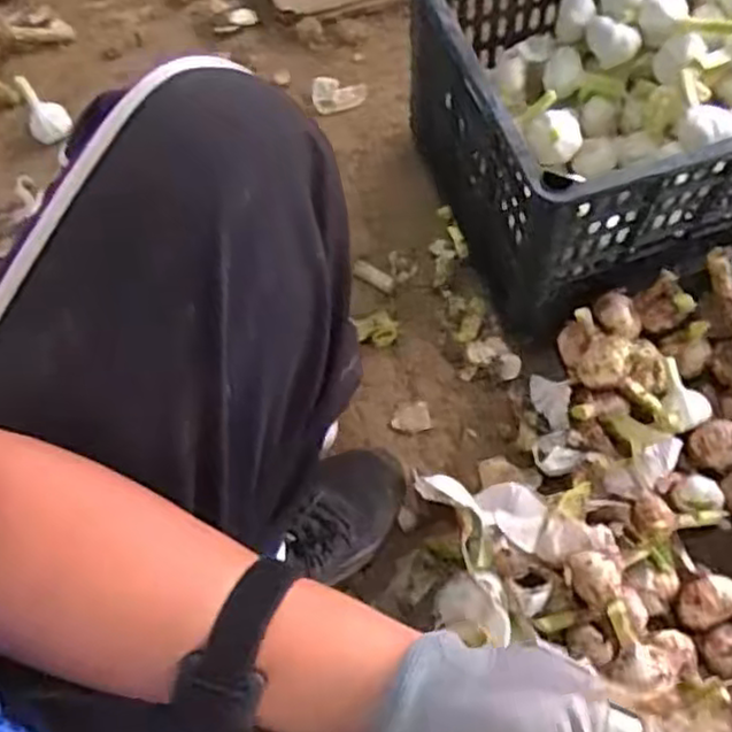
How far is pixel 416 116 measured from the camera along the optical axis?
0.89 m

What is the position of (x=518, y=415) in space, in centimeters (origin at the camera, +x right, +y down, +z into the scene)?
(14.8, 4.8, 75.3)

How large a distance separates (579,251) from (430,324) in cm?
18.7

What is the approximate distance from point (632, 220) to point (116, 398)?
46.9 cm

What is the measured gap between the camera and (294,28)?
99.3 cm

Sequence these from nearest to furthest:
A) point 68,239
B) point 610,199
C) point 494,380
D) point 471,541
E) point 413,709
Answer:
point 413,709, point 68,239, point 610,199, point 471,541, point 494,380

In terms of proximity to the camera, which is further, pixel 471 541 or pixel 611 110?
pixel 611 110

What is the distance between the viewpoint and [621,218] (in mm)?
667

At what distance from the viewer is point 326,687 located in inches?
13.10

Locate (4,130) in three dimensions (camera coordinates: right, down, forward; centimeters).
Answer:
(-42.3, -27.7, 97.5)

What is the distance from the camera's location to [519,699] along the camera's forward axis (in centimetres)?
31.3

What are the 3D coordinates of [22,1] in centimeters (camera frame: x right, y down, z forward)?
(-44.9, -48.0, 109.3)

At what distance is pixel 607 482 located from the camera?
67.5cm

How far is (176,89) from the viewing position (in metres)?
0.39

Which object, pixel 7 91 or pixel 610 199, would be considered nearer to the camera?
pixel 610 199

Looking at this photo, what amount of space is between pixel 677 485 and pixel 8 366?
0.56m

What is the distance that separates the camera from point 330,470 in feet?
2.41

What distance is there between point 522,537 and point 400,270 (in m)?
0.32

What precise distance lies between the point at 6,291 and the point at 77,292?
3.7 centimetres

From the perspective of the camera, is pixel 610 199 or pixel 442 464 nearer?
pixel 610 199

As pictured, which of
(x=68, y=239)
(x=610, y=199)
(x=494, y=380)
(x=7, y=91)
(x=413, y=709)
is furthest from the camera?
(x=7, y=91)

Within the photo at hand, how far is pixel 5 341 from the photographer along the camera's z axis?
1.299ft

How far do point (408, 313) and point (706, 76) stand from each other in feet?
1.21
